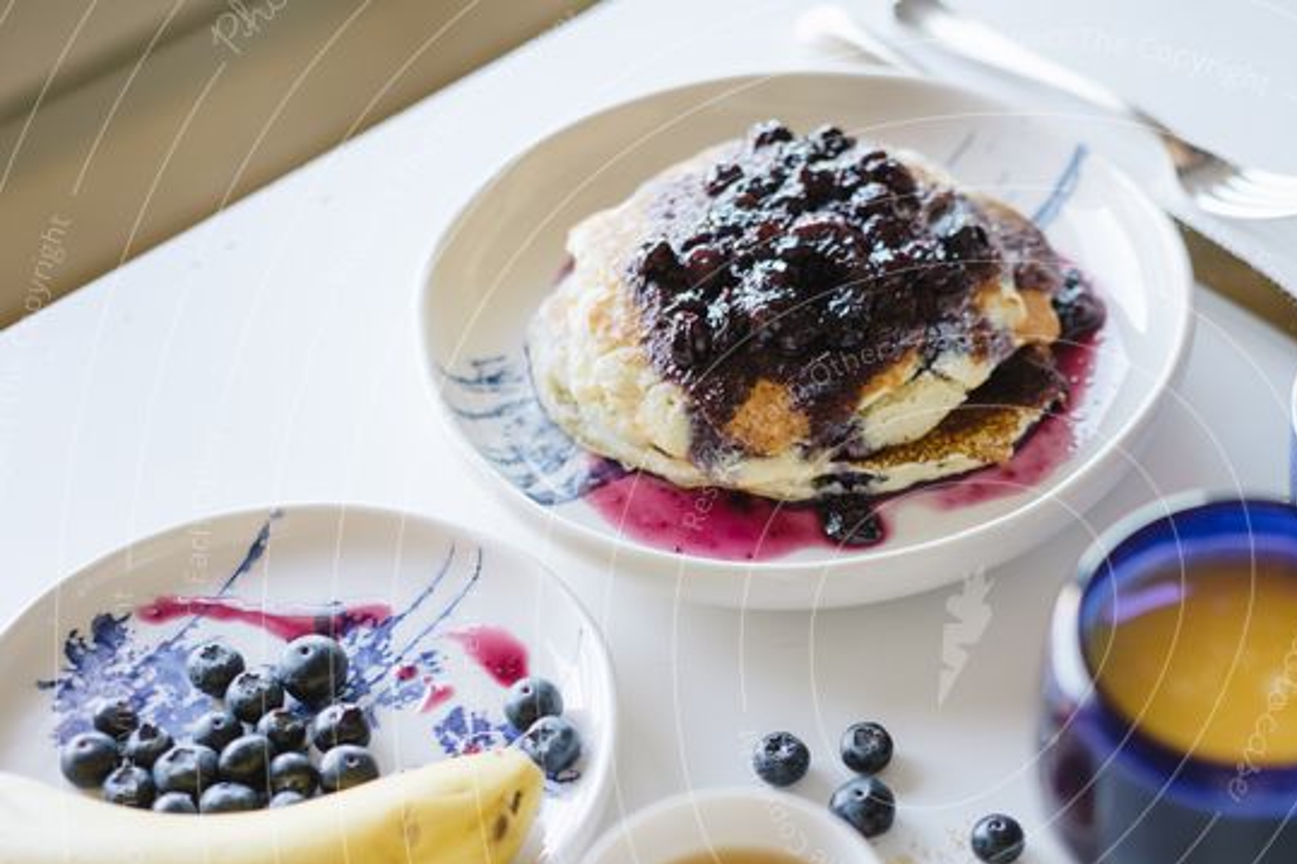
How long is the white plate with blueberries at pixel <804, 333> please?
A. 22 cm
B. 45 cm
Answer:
A
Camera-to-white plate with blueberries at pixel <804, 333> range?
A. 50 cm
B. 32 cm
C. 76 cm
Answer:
C
